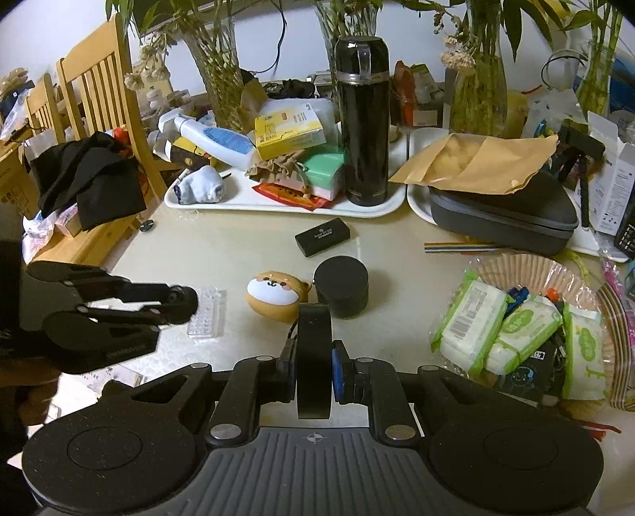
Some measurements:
(1) Tell me how far into the scene the point at (454, 263) sits, measured from the camera. I need it in cm. Format: JSON
Solution: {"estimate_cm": 34.7}
(2) How much farther away does the point at (412, 49) sit than the point at (378, 116) (cm)? Format: JSON
Solution: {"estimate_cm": 37.2}
(3) Of the point at (201, 159) and the point at (182, 274), is the latter farther from the camera? Format: JSON
Solution: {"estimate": false}
(4) What is the distance between the camera and the point at (357, 112) (cm)? Format: JSON
Solution: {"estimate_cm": 31.7}
(5) Measure how far the point at (266, 318) and the point at (454, 263) are from each other. I need it in cm. Format: JSON
Solution: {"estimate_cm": 24.1}
